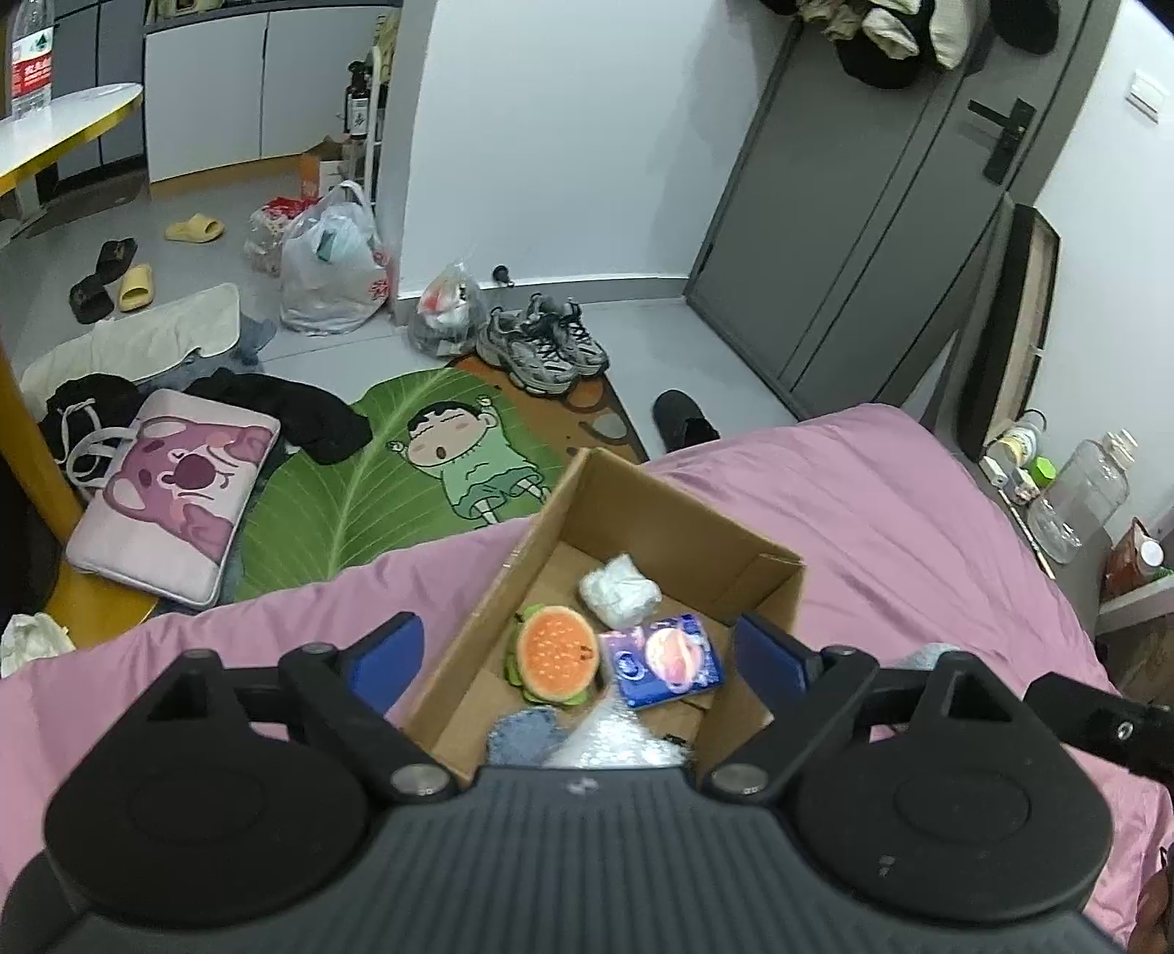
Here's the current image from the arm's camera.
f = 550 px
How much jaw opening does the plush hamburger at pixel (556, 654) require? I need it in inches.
2.1 in.
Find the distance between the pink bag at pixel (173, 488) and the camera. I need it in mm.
681 mm.
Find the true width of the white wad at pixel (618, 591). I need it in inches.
1.8 in.
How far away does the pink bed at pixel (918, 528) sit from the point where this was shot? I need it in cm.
48.2 cm.
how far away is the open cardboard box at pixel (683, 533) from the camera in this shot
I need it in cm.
33.4 cm.
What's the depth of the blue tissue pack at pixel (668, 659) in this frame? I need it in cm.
31.7 cm.
